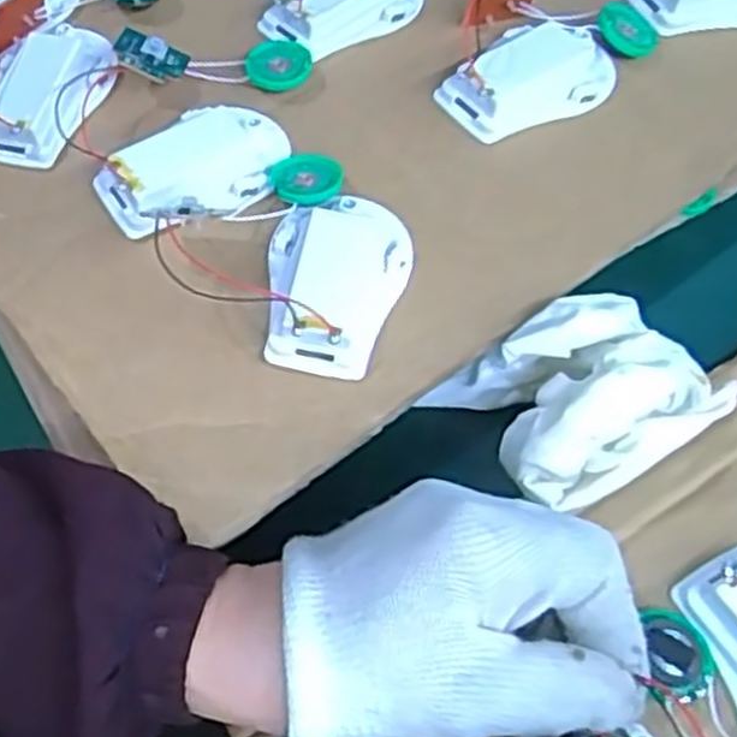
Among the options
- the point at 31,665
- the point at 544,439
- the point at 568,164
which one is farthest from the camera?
the point at 568,164

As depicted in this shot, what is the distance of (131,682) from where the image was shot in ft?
0.84

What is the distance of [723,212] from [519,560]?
238 millimetres

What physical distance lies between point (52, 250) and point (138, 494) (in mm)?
125

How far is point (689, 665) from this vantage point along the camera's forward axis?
31.2cm

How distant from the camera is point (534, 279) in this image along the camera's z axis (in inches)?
14.13

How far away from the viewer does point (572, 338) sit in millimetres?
334

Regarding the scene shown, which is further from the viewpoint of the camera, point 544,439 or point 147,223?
point 147,223

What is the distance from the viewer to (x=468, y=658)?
255 mm

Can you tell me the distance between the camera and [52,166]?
0.37 metres

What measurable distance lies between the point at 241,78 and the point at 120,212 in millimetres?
88

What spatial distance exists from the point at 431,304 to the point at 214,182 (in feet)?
0.33

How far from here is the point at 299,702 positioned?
0.25 m

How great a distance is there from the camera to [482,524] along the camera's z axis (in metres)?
0.26

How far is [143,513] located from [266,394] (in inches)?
2.86

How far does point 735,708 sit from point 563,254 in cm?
16.3

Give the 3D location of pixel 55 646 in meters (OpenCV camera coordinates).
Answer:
(-0.087, 0.077, 0.253)

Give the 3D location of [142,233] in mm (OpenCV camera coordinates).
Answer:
(-90, -54, 356)

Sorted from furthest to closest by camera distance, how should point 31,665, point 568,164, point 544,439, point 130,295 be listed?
point 568,164, point 130,295, point 544,439, point 31,665

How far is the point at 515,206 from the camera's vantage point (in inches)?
14.87

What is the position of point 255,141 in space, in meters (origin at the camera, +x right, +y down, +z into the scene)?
(-0.047, -0.094, 0.372)

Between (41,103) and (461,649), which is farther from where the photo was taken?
(41,103)
